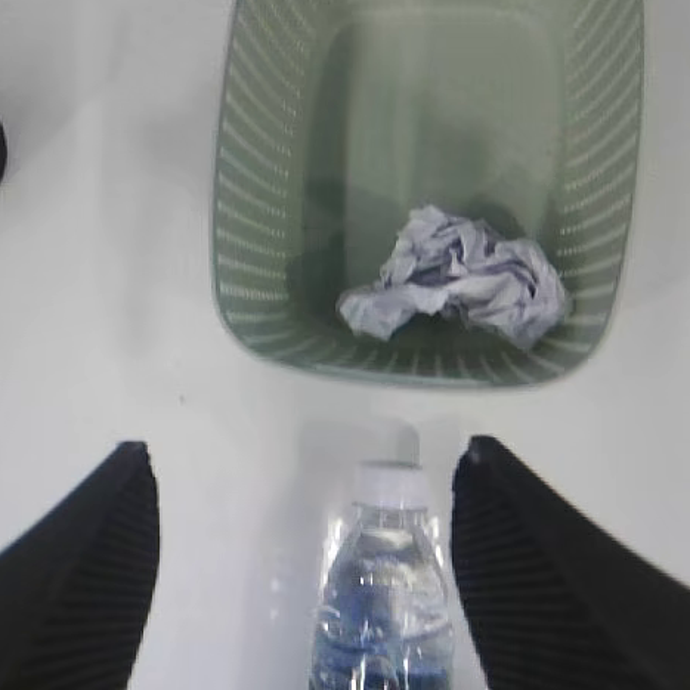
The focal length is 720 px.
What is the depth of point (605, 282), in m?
0.267
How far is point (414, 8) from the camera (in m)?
0.366
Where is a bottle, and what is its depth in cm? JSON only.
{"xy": [384, 627], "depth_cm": 29.6}
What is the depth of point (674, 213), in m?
0.337
